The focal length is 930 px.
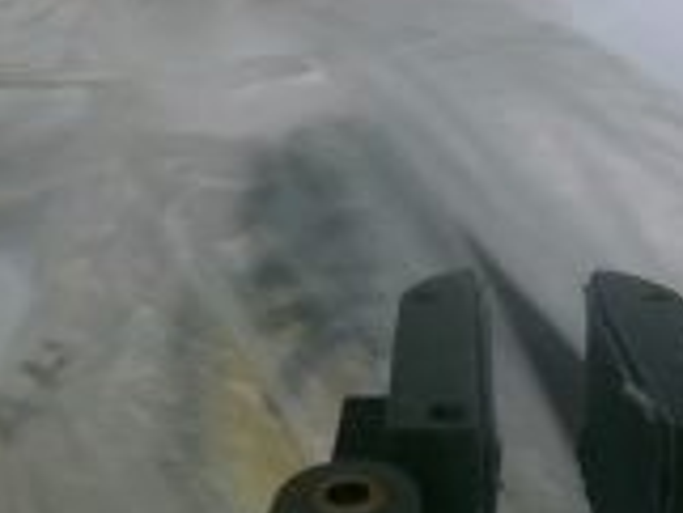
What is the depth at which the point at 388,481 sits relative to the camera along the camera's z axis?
0.072m

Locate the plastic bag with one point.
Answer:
(256, 209)

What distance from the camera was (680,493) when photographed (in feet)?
0.240

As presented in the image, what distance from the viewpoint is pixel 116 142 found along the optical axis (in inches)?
12.01

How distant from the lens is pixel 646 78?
1.078 ft

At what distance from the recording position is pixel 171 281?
0.252 m
